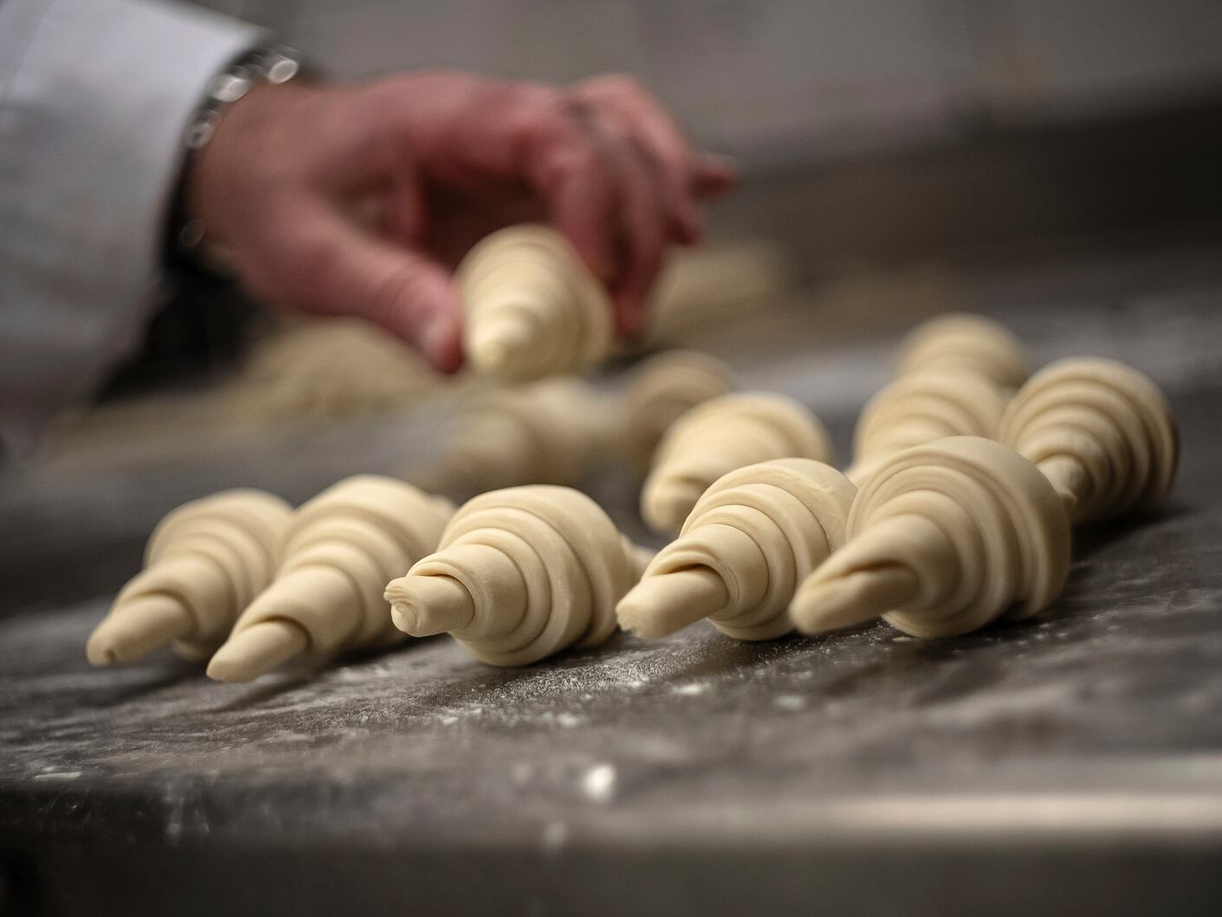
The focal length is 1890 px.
- I want to know how far point (951, 599) is from the camera. Report lengths in m. Answer in JSON.
- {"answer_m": 0.470}
- Need depth of the unbaked croissant located at (943, 545) from the camera. Report lengths in m. Answer in JSON.
- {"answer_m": 0.464}
- I need the depth offset of point (758, 418) relative to point (904, 491), please. Report lengths in m. Answer in JSON.
- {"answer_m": 0.161}
- Find the depth of point (483, 599). Report lengths in m. Answer in JSON.
- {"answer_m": 0.502}
- Estimate, in the real 3D scene, the distance from the unbaked croissant located at (943, 545) to point (951, 599). Report lengths in m. Answer in JSON.
- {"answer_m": 0.016}
